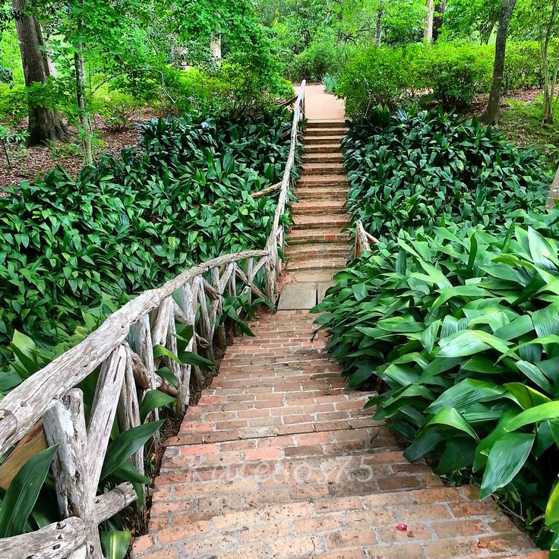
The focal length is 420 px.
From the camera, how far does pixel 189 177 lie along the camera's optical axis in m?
7.05

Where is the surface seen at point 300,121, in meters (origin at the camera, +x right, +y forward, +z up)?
(0.45, 8.99, 3.43)

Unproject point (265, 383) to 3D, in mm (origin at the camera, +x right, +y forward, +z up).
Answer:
(-103, 3051, -761)

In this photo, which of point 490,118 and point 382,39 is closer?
point 490,118

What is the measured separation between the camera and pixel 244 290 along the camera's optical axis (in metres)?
4.84

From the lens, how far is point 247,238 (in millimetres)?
6320

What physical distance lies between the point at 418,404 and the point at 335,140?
8.10 meters

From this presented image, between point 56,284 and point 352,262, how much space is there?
11.8 ft

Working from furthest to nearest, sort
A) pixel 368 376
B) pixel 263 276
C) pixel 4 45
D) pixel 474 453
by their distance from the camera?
pixel 4 45 > pixel 263 276 > pixel 368 376 > pixel 474 453

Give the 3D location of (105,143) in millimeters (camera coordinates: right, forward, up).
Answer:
(-3474, 8281, 2717)

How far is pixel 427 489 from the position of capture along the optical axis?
5.03 feet

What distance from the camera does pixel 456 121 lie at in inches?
308

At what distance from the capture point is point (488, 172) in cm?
684

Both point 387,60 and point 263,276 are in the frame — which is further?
point 387,60

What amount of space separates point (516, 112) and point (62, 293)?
9019mm

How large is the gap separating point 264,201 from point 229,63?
10.8 ft

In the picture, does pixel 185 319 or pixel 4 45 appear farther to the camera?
pixel 4 45

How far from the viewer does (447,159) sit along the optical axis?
7.21 m

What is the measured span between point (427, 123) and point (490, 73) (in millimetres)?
2319

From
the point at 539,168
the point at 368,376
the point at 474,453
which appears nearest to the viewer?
the point at 474,453

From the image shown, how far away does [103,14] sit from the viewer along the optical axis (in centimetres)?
522

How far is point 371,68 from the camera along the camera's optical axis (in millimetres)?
8211

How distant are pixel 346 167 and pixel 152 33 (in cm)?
475
